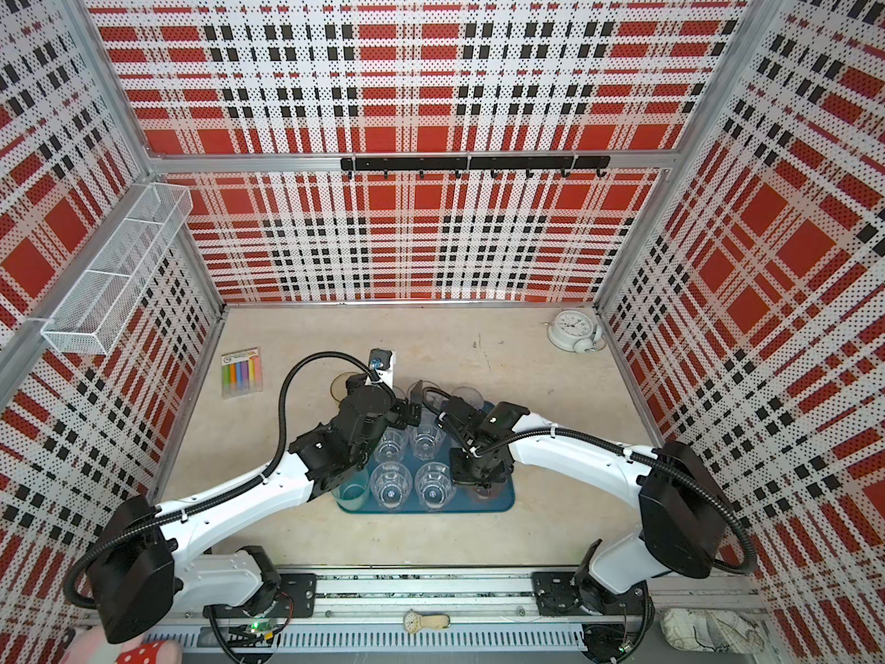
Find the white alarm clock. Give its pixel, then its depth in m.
(571, 330), 1.113 m
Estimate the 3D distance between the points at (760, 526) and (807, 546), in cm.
8.5
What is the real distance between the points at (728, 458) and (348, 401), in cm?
79.1
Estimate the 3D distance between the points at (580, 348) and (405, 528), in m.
0.646
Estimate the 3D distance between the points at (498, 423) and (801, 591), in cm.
59.6
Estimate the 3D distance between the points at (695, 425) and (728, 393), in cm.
12.5
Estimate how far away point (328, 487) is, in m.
0.562
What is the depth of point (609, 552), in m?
0.597
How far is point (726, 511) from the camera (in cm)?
39.9
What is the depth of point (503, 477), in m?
0.740
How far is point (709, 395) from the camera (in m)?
0.851
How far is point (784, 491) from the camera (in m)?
0.689
